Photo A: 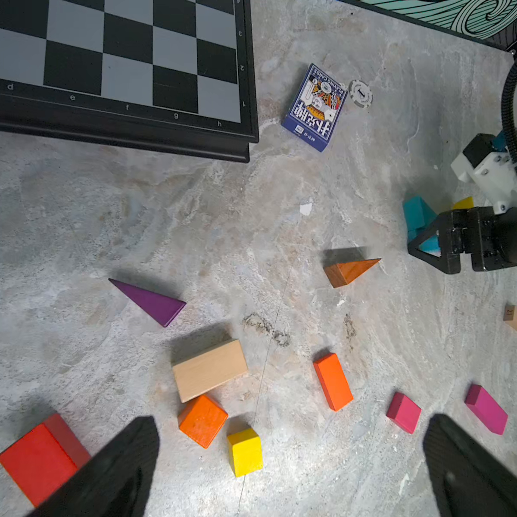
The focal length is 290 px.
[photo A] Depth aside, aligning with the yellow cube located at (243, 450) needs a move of 4 cm to the left and 16 cm down.
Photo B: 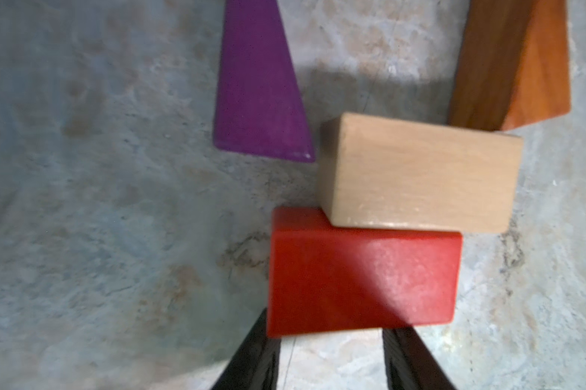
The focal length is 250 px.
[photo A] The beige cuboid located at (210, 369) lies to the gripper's left.
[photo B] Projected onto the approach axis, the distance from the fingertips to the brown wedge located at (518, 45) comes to 2 cm.
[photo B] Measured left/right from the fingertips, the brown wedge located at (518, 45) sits 6 cm to the right.
